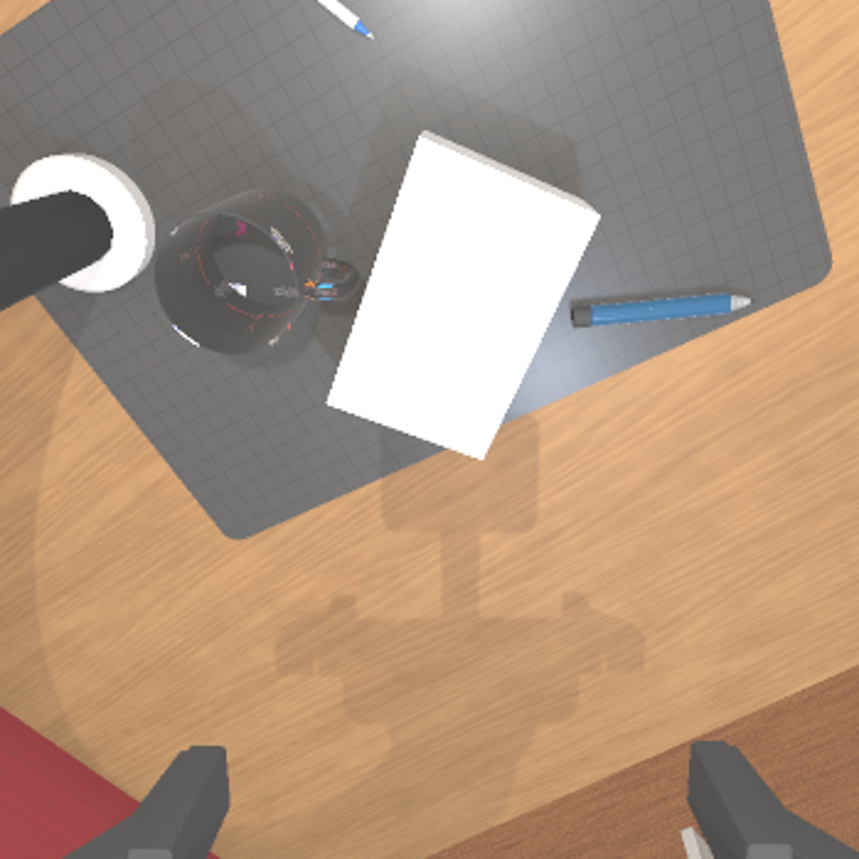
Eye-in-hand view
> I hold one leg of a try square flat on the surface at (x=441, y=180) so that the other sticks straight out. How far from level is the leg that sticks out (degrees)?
90
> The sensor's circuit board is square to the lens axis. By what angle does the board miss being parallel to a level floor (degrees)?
26
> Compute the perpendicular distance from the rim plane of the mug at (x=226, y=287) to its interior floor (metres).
0.10
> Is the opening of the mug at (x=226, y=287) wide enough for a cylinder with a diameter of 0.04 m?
Yes.
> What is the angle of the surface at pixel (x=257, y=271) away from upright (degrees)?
90
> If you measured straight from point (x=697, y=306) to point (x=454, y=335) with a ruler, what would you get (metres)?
0.18
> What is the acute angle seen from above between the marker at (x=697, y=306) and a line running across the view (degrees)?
7
